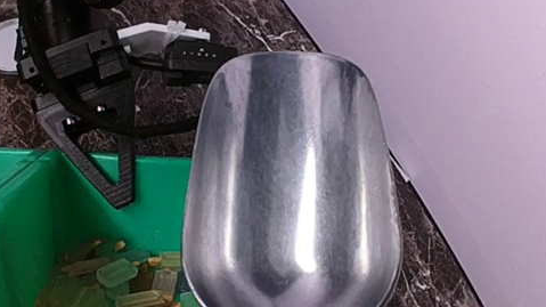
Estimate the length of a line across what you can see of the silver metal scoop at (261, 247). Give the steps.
Actual size ≈ 5.6 cm
Endpoints: (182, 247), (400, 247)
Size in the image = 400 - 182 = 218 px
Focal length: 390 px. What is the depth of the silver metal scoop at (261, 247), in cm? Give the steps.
Distance = focal length * actual size / size in the image = 390 * 5.6 / 218 = 10.0 cm
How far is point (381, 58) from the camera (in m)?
0.609
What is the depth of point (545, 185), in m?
0.481
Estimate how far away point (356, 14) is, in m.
0.611
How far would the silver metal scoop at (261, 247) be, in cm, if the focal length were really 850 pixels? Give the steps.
Distance = focal length * actual size / size in the image = 850 * 5.6 / 218 = 21.8 cm
